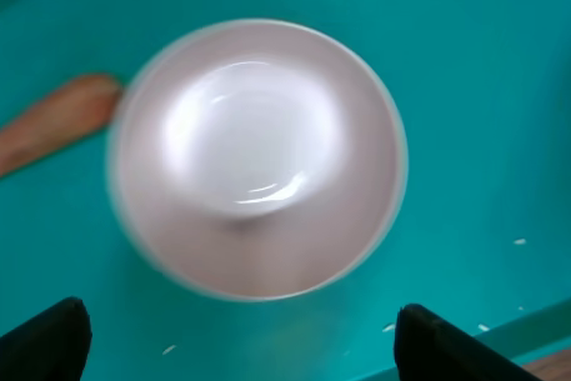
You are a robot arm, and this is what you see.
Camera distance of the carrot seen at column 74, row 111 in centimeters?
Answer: 18.8 centimeters
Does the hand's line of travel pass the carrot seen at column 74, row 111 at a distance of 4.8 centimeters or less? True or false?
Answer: false
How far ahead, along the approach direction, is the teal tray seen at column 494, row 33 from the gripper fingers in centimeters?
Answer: 14.1 centimeters
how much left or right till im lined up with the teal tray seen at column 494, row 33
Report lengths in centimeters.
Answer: right: 12.6 centimeters
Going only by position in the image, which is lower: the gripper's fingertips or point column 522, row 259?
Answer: the gripper's fingertips
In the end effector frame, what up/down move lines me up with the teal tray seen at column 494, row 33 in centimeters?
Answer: up: 4.8 centimeters
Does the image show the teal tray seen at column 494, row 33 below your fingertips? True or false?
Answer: false
